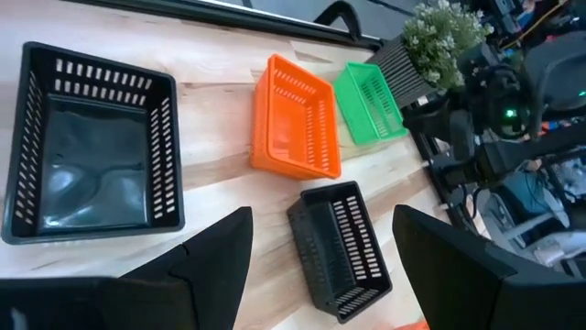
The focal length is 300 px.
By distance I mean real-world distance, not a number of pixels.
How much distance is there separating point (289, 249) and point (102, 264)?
20.7 cm

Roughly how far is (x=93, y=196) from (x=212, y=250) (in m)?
0.256

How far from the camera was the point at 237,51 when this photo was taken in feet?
1.457

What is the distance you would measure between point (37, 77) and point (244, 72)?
246mm

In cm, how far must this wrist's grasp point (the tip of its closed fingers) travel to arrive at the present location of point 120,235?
19.6

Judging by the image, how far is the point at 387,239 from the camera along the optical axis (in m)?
0.524

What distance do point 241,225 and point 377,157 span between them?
53.7 centimetres

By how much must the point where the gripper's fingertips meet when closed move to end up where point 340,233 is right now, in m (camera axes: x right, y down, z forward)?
(0.056, 0.078, 0.331)

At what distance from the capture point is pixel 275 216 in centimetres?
38.6

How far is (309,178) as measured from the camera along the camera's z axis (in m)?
0.417

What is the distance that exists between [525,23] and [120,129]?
4.409 m

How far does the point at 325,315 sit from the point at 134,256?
24.6 cm

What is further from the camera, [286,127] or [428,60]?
[428,60]

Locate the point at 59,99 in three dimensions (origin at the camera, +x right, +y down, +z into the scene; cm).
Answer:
(-22.3, -6.5, 27.7)

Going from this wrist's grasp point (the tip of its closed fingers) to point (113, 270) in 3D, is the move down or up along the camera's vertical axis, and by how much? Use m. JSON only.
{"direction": "down", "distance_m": 0.071}

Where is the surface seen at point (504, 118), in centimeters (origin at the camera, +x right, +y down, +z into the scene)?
(24.0, -5.6, 33.7)

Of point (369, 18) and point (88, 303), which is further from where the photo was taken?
point (369, 18)

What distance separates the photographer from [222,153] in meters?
0.368

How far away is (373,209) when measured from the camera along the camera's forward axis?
1.726 ft

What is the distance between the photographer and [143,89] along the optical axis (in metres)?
0.299

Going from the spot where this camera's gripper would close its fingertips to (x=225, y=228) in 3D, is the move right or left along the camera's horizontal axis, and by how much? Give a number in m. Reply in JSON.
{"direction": "left", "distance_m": 0.030}

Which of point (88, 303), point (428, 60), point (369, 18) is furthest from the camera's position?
point (369, 18)

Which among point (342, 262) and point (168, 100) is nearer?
point (168, 100)

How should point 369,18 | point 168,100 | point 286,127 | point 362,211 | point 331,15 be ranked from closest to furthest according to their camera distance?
point 168,100, point 362,211, point 286,127, point 331,15, point 369,18

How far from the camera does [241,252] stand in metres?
0.089

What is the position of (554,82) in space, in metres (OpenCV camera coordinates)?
(0.256, -0.084, 0.291)

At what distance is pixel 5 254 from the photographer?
0.219 metres
